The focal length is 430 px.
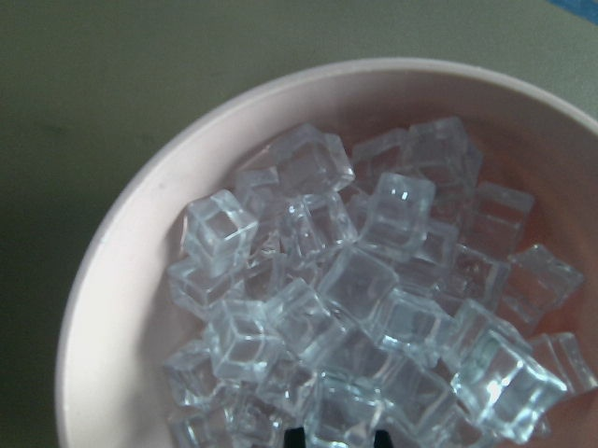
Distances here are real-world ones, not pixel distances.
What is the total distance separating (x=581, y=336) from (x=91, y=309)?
184 mm

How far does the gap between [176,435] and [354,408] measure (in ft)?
0.248

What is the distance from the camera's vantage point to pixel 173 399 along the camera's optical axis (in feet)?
0.596

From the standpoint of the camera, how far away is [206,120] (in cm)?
12.6

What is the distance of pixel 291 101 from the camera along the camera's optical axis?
13.5cm

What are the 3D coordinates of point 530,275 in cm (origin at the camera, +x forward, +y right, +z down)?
(17.3, 9.2, 2.1)

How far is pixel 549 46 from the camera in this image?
0.220 meters

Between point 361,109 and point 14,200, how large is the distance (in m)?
0.189

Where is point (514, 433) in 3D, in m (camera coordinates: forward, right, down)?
(0.136, 0.068, 0.067)

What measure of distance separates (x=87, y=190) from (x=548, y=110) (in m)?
0.210

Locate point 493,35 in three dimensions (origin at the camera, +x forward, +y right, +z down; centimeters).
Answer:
(22.0, 9.9, -9.5)

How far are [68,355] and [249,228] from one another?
0.240ft

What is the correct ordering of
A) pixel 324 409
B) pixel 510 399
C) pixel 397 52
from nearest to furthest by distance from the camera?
pixel 510 399, pixel 324 409, pixel 397 52

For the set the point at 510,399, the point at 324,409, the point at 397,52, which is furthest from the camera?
the point at 397,52

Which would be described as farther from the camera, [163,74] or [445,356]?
[163,74]

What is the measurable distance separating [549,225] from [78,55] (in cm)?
23.7

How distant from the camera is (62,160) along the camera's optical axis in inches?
8.89

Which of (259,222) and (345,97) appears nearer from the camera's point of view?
(345,97)

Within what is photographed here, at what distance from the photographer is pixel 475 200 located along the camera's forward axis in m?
0.173

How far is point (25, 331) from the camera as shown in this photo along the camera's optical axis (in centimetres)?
22.8

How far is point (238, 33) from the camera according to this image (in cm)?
22.3

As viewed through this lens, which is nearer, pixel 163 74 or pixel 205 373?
pixel 205 373

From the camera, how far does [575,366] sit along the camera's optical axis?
172mm
